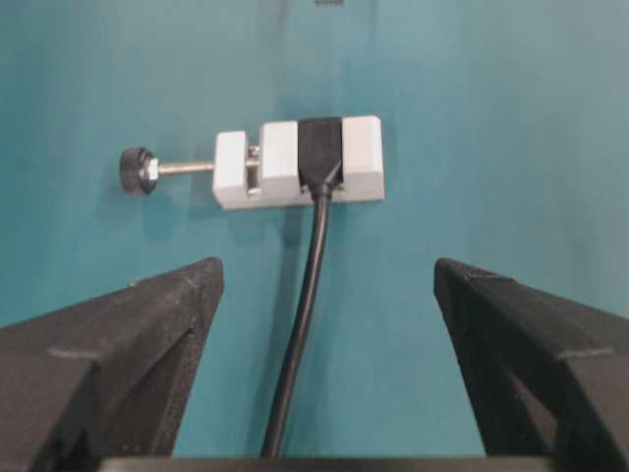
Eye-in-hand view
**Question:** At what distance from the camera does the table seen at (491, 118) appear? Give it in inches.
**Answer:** 10.6 in

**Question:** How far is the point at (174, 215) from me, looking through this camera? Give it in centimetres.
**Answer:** 26.6 cm

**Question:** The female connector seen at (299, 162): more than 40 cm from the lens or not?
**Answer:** no

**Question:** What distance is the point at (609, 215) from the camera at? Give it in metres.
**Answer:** 0.243 m

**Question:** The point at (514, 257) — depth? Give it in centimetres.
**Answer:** 24.0 cm

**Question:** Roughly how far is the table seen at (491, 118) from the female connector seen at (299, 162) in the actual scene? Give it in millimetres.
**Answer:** 90 mm

